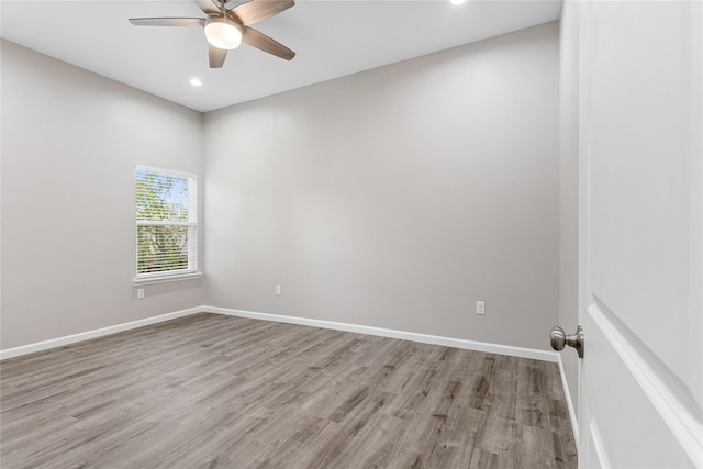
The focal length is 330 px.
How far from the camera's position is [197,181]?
496 cm

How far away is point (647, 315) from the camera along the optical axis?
0.34 metres

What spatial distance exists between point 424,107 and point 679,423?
141 inches

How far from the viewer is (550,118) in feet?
9.60

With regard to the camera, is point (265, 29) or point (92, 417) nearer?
point (92, 417)

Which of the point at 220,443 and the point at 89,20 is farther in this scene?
the point at 89,20

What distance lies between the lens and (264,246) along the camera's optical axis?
4527mm

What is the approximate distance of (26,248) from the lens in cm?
325

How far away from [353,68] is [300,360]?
10.3ft

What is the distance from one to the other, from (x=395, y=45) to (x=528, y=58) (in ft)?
4.03

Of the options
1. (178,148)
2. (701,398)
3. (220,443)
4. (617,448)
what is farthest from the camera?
(178,148)

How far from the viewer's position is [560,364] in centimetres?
270

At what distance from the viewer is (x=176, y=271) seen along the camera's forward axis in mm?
4664

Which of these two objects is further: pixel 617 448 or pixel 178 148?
pixel 178 148

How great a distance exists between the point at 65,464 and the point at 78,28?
134 inches

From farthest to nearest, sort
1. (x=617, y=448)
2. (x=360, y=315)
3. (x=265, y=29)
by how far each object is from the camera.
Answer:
1. (x=360, y=315)
2. (x=265, y=29)
3. (x=617, y=448)

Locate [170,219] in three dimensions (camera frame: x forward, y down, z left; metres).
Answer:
(4.66, -0.22, 2.53)

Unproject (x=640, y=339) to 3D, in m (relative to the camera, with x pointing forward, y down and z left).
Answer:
(0.37, 0.12, -0.32)

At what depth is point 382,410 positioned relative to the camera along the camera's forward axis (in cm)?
215

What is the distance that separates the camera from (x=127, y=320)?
13.4 feet

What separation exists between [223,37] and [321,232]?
7.34ft

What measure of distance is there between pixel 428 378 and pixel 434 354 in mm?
550

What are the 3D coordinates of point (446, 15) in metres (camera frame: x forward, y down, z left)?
(2.83, -1.86, -0.81)
